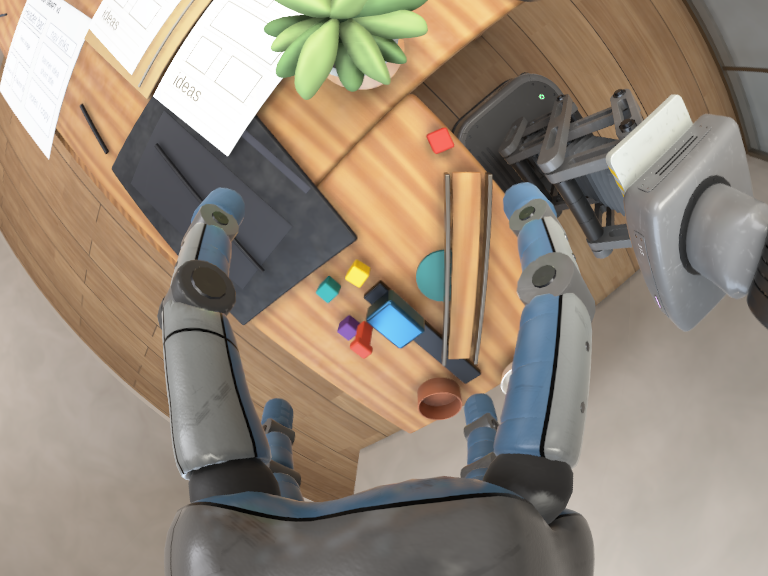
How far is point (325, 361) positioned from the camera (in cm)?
73.4

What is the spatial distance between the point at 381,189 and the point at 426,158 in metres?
0.095

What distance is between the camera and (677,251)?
10.98 inches

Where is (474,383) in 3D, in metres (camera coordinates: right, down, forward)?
(0.228, 0.240, 0.742)

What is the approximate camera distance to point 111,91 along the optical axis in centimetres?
41.9

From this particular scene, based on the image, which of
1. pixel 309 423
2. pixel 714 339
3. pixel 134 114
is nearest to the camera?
pixel 134 114

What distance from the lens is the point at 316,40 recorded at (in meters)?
0.224

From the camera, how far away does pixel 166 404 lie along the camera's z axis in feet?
7.221

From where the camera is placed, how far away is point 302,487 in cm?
267.1

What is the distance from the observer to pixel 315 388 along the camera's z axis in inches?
73.07

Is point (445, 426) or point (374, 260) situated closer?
point (374, 260)

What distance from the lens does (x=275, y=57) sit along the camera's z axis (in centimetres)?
40.3

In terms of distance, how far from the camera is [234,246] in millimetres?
579

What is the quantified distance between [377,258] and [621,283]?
151.5 centimetres

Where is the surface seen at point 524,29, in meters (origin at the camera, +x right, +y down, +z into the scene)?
(0.559, -1.029, 0.857)

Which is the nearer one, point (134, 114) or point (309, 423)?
point (134, 114)

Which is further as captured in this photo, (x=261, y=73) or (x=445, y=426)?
(x=445, y=426)

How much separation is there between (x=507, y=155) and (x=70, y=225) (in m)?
2.630

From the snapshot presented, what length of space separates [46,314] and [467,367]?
144.46 inches

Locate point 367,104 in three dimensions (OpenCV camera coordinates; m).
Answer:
(-0.027, -0.303, 0.457)

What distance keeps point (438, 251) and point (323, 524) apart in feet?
1.842

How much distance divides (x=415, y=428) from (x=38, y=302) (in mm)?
3644

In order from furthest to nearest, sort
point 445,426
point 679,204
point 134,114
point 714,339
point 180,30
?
1. point 445,426
2. point 714,339
3. point 134,114
4. point 180,30
5. point 679,204
